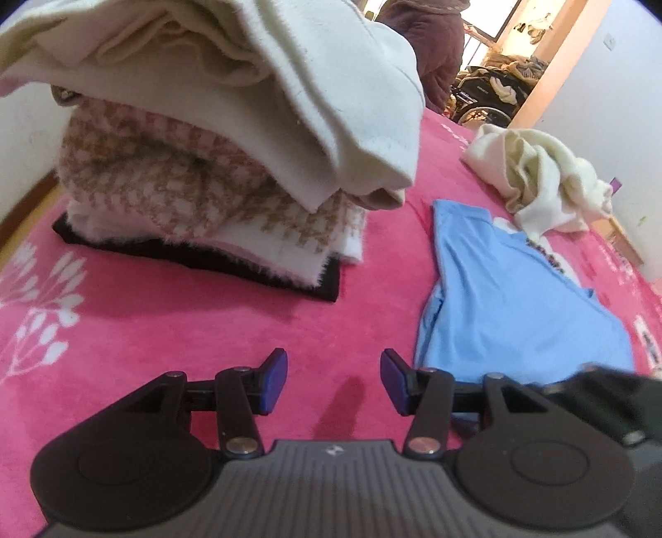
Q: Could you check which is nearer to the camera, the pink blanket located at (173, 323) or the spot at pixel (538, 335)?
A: The pink blanket located at (173, 323)
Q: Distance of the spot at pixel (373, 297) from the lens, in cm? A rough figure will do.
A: 23 centimeters
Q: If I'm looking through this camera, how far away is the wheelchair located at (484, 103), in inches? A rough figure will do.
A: 62 inches
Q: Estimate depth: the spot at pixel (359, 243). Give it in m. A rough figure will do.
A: 0.24 meters
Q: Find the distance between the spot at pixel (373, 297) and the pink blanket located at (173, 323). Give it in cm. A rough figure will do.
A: 14 centimeters
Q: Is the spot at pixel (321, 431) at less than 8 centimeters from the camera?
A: No
